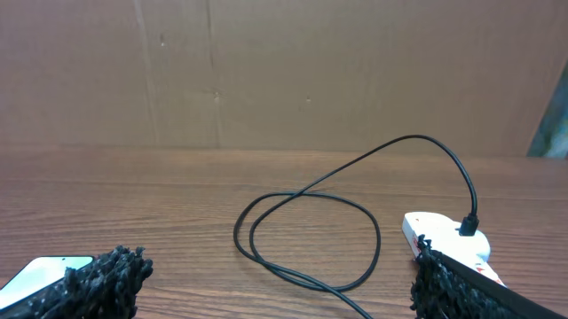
> Where is the phone @ (42, 273) left-right relative to the gripper fingers, and how far?
1: left 26.7 cm
2: right 26.7 cm
1
> how far do the fingers have to go forward to get to the phone @ (42, 273)
1: 74.6 cm
2: 16.2 cm
3: 160.2 cm
4: 34.8 cm
2
> Is the phone @ (42, 273) higher or lower than the gripper's aim point in the wrist camera, and by what distance?
1: down 17.8 cm
2: up 17.8 cm
1
